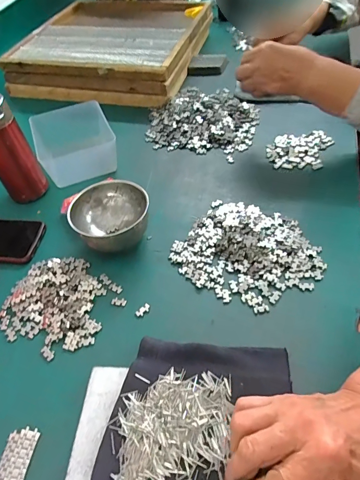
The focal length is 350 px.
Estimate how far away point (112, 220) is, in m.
0.471
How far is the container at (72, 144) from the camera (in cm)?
63.0
